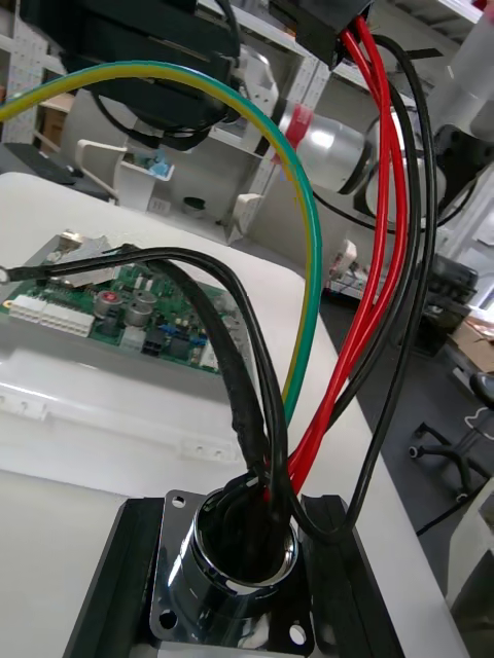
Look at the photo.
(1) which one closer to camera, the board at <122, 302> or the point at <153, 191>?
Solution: the board at <122, 302>
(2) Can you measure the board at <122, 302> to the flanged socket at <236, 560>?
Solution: 24.2 centimetres
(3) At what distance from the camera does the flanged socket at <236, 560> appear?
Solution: 8.5 centimetres
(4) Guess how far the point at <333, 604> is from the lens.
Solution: 7.9 centimetres
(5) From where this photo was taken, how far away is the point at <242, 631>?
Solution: 8.1 centimetres
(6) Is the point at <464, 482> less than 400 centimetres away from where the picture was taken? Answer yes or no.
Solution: yes
